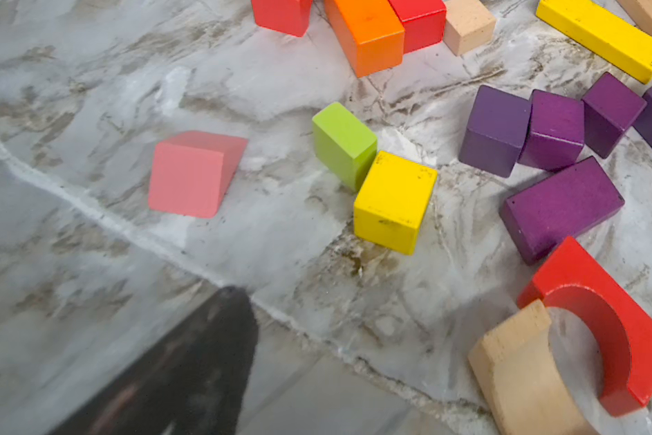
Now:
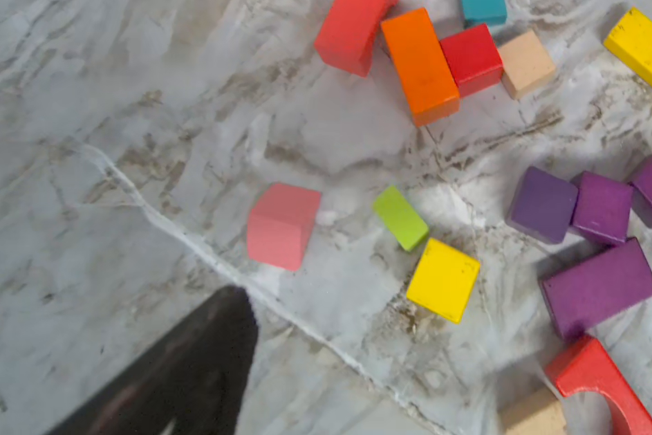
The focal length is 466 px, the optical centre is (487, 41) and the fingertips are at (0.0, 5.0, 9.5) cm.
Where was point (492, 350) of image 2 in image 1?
[455, 287]
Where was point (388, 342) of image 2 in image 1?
[327, 289]
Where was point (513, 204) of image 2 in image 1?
[465, 140]
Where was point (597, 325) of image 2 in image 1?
[569, 236]
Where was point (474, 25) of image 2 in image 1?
out of view
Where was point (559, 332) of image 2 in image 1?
[529, 254]
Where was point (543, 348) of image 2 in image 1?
[511, 280]
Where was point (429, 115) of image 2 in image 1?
[372, 65]
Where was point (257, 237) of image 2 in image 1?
[162, 183]
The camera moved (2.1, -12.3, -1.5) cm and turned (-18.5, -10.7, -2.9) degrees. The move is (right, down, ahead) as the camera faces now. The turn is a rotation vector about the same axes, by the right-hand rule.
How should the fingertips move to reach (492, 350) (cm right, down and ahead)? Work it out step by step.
Match in image 1: (455, 287)
Lens distortion: small
Corrected for the turn = (455, 287) rotated by (18.5, 10.7, 2.9) degrees = (534, 118)
Parallax in y = 118 − 350 = -232 px
Pixels from centre = 118 − 41 = 77 px
Depth = (focal length × move down − pixels from centre × move ahead) / parallax = (466 × (-12.3) − 77 × (-1.5)) / (-232) = (-5731.8 − (-115.5)) / (-232) = -5616.3 / (-232) = 24.2 cm
Right of the camera ≈ 0.3 cm
Down from the camera ≈ 15.0 cm
From the fingertips = (right, down, depth) − fingertips = (0.3, 15.0, 24.2) − (0.0, 5.0, 9.5) = (0.3, 10.0, 14.7) cm
Is that point where the fingertips would close? no
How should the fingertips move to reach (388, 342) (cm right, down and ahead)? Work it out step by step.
Match in image 1: (327, 289)
Lens distortion: small
Corrected for the turn = (327, 289) rotated by (18.5, 10.7, 2.9) degrees = (424, 108)
Parallax in y = 108 − 342 = -234 px
Pixels from centre = 108 − 41 = 67 px
Depth = (focal length × move down − pixels from centre × move ahead) / parallax = (466 × (-12.3) − 67 × (-1.5)) / (-234) = (-5731.8 − (-100.5)) / (-234) = -5631.3 / (-234) = 24.1 cm
Right of the camera ≈ -5.1 cm
Down from the camera ≈ 14.5 cm
From the fingertips = (right, down, depth) − fingertips = (-5.1, 14.5, 24.1) − (0.0, 5.0, 9.5) = (-5.1, 9.5, 14.6) cm
Is that point where the fingertips would close? no
